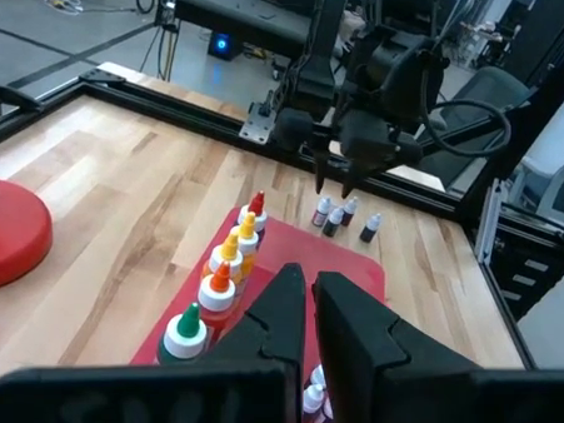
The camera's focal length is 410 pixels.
How far is pixel (189, 312) from me, looking through this camera? Give it in mm. Tell me briefly.
I'd estimate 263 millimetres.
Which one's further back, pixel (549, 194) or pixel (319, 414)? Tell me briefly.
Pixel (549, 194).
Estimate the camera's range to pixel (171, 193). Give it in mm. Tell me briefly.
It's roughly 554 millimetres from the lens.
Between pixel (171, 193) and pixel (374, 83), how far is it? Give it in mm. Tell me briefly.
About 298 millimetres apart.
Along the viewing direction, how far away is pixel (374, 83)? Give it in mm. Tell me briefly.
457 millimetres or so.
Could you estimate how far pixel (214, 118) is from the camera? Give it in mm. Tell me briefly.
I'd say 752 millimetres.
